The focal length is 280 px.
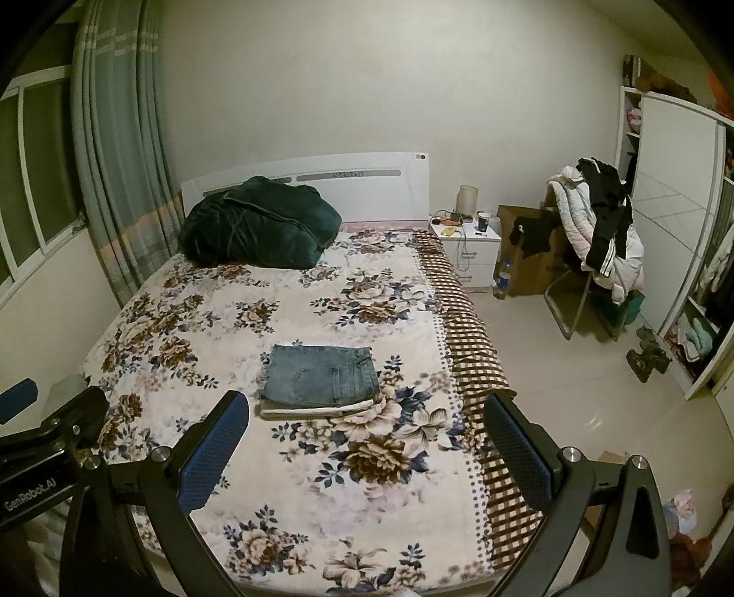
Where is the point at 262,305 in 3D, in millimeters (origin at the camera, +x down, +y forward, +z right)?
(-23, 1153, -438)

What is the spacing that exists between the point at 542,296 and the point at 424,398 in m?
1.797

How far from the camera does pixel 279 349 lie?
2.727 ft

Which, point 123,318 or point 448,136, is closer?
point 123,318

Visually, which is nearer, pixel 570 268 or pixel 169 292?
pixel 169 292

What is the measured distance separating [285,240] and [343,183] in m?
0.707

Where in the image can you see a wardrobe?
(679,221)

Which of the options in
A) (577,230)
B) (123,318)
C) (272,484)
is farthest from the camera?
(577,230)

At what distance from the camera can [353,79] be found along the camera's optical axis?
4.505ft

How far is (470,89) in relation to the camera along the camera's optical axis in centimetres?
139.0

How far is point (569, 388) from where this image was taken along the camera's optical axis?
1313 millimetres

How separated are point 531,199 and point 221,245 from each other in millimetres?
2266

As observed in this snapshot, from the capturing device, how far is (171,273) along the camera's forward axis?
1407mm

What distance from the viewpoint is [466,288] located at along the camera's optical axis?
2.004 m

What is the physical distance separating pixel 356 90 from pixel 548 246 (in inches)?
65.41

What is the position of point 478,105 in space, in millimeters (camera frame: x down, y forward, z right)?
(-1419, 1459, 784)

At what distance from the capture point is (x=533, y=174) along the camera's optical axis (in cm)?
175.8

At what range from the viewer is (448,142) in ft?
5.404
